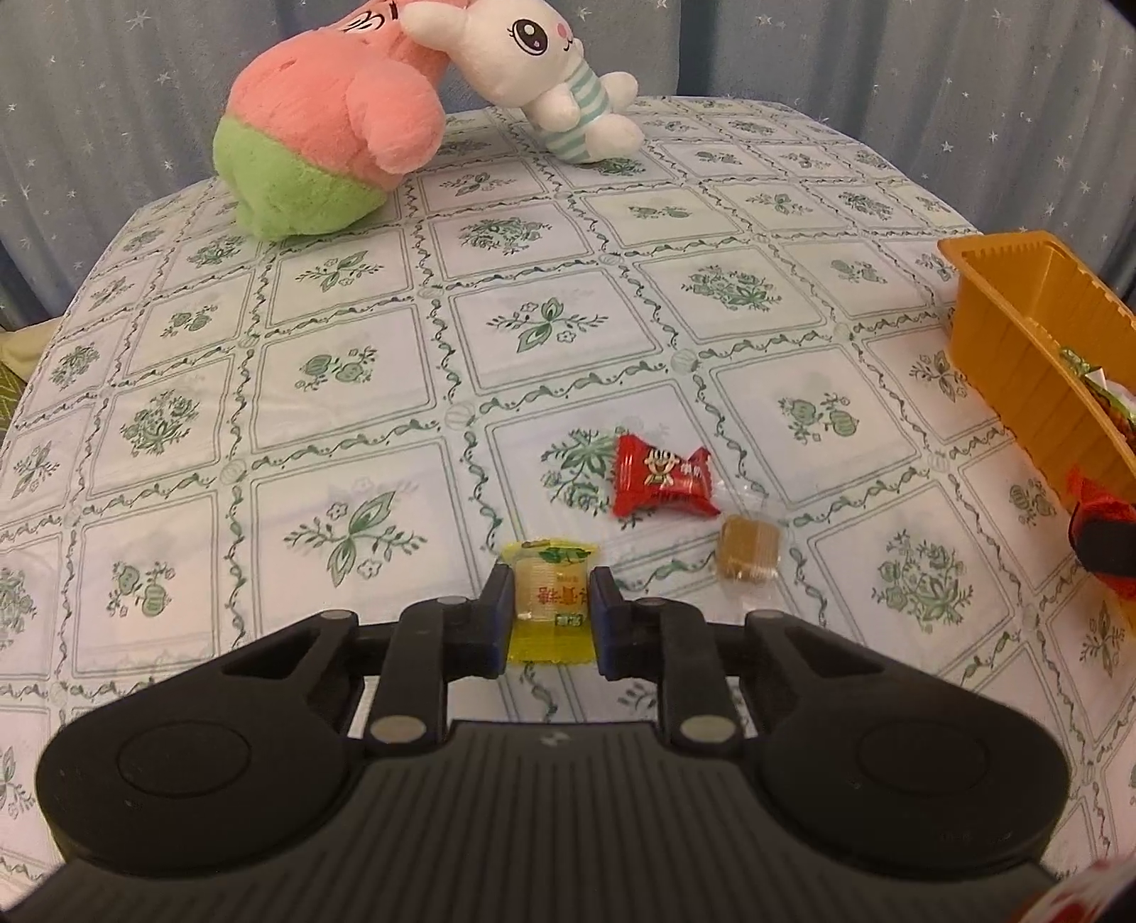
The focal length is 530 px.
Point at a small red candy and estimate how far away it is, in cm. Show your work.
Pixel: (652, 476)
Edges: (614, 475), (710, 475)
Size in the image = 710 - 614 = 96 px
Physical size ≈ 3.6 cm
Distance from the camera = focal length * physical size / size in the image = 530 * 3.6 / 96 = 19.9 cm
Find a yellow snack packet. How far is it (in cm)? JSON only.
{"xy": [550, 569], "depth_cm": 14.9}
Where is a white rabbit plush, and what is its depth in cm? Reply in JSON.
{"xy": [518, 52], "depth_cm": 26.8}
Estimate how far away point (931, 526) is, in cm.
18.2
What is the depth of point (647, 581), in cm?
17.4
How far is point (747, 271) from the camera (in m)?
0.28
